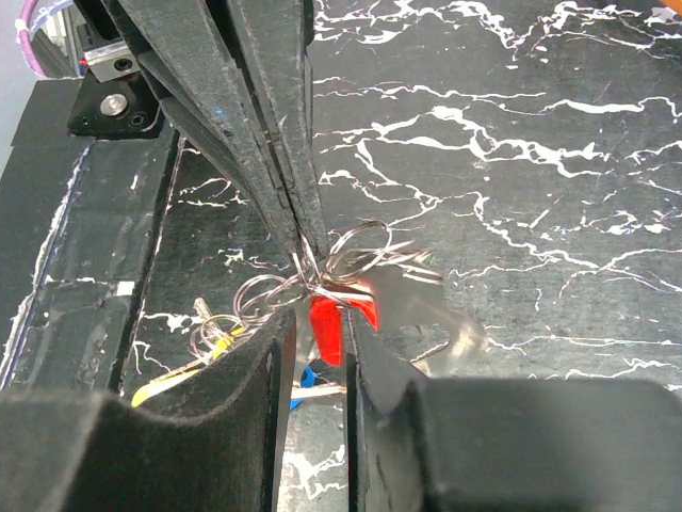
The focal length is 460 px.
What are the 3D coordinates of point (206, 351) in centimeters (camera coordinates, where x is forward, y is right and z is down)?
(26.3, -7.7, 5.5)

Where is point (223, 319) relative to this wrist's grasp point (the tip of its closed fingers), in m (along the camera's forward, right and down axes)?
(0.122, -0.061, 0.018)

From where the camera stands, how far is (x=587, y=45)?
33.5 centimetres

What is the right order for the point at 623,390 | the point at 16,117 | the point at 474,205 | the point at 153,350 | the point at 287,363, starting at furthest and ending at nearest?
the point at 16,117 > the point at 474,205 > the point at 153,350 > the point at 287,363 > the point at 623,390

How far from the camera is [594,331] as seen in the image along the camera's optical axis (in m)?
0.251

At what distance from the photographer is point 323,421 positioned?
0.795 feet

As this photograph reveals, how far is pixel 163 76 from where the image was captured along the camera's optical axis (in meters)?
0.136

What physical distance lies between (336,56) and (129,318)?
237mm

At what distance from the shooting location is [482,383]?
0.034 metres

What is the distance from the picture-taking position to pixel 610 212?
0.915ft

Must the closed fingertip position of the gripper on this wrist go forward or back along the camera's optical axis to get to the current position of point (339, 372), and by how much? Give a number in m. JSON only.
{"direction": "forward", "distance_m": 0.098}

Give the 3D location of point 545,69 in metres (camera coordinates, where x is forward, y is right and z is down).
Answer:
(0.328, 0.145, -0.132)

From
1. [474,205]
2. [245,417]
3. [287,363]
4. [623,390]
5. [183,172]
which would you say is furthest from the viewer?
[183,172]

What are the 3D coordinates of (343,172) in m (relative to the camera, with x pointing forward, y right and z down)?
(0.306, 0.002, -0.055)

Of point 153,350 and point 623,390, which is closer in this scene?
point 623,390

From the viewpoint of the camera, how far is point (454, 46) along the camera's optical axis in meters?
0.344

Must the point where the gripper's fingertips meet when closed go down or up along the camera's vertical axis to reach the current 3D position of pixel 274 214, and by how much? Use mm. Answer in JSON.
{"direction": "up", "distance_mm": 30}

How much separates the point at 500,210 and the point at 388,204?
0.069 meters

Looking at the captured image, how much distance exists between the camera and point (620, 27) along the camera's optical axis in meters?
0.339

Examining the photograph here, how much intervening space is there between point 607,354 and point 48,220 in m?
0.353

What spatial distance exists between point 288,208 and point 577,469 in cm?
10.8

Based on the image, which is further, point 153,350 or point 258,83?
point 153,350

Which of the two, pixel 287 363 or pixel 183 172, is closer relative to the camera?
pixel 287 363

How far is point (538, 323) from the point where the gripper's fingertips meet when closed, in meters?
0.159

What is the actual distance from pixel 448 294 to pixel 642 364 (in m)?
0.106

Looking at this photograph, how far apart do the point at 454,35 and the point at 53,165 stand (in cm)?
30.9

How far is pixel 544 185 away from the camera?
0.952 feet
